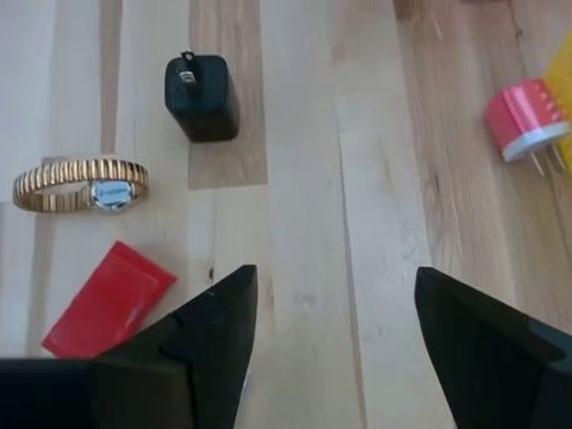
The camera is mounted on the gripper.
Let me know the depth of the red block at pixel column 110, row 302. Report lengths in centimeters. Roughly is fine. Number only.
20
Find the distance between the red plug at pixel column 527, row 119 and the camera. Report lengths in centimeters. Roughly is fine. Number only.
20
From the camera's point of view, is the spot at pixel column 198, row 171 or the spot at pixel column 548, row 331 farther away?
spot at pixel column 198, row 171
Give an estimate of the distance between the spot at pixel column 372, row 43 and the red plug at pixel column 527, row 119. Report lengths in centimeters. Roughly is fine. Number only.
10
